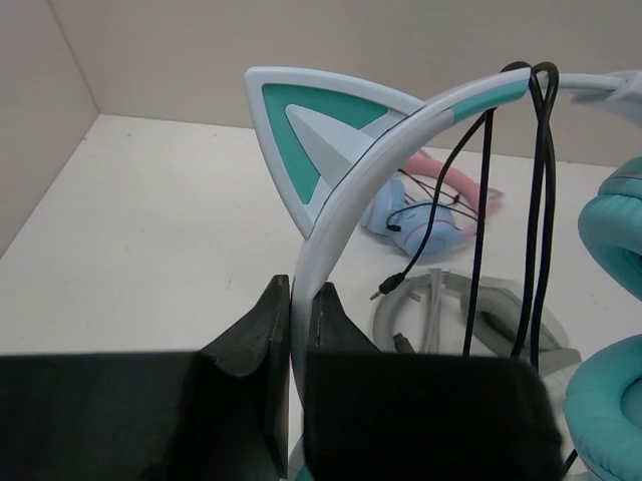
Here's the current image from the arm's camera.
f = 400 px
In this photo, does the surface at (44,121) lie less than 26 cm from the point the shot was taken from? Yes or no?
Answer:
No
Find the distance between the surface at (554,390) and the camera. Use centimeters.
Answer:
It's roughly 36.4 cm from the lens.
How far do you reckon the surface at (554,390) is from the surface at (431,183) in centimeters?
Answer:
Roughly 37.0 cm.
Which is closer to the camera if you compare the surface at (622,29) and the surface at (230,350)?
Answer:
The surface at (230,350), by the look of it.
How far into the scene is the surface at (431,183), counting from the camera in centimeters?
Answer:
Depth: 64.7 cm.
